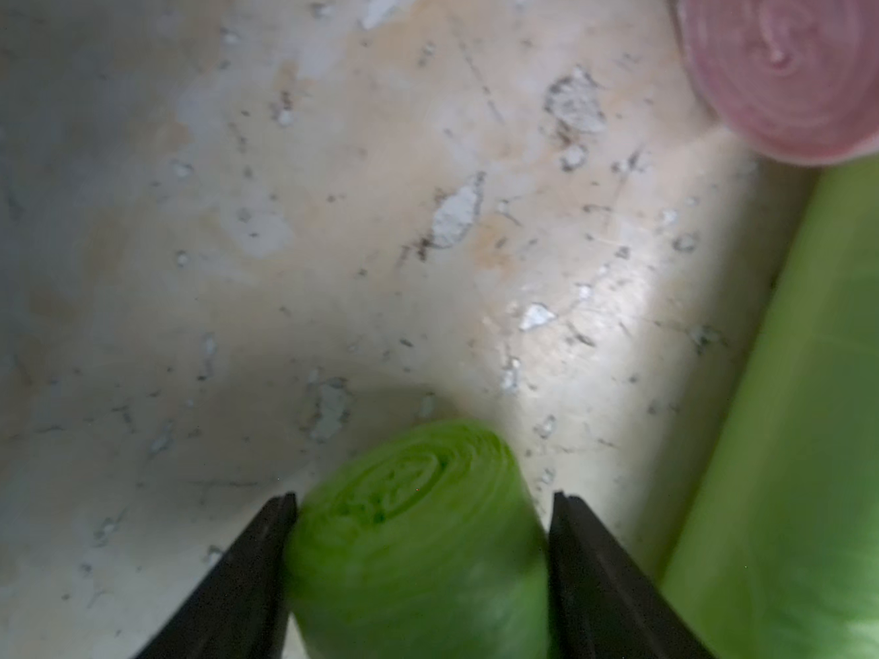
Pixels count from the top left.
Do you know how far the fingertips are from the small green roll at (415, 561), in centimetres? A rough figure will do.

2 centimetres

